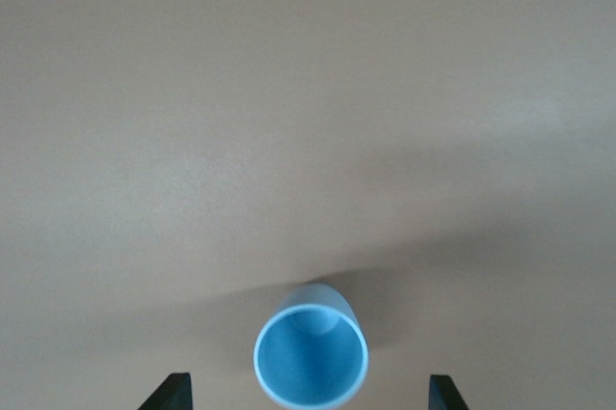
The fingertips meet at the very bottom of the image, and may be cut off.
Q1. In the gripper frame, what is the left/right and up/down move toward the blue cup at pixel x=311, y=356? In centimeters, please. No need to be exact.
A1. left 1, down 5

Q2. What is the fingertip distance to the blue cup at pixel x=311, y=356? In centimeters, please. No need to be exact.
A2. 18

